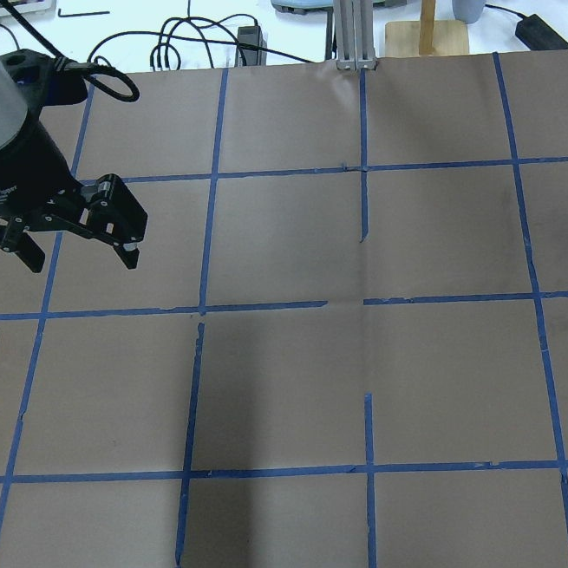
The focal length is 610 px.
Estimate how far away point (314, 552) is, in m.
0.746
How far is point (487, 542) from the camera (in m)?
0.742
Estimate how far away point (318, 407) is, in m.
0.824
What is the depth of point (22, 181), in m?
0.437
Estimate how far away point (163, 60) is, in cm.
116.9
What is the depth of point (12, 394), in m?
0.859
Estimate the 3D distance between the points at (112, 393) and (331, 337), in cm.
31.6
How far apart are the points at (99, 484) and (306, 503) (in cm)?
27.6
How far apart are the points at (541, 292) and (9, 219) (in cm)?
67.3
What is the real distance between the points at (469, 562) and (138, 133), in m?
0.853
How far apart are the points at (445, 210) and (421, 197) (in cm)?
4.2
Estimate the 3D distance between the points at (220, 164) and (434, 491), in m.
0.615
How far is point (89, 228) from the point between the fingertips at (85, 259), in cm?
7.9
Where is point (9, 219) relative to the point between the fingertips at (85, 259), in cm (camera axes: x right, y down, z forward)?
-2.4, -2.5, -8.5
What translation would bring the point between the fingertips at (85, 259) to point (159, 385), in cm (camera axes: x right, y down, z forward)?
-1.9, 15.3, 27.8
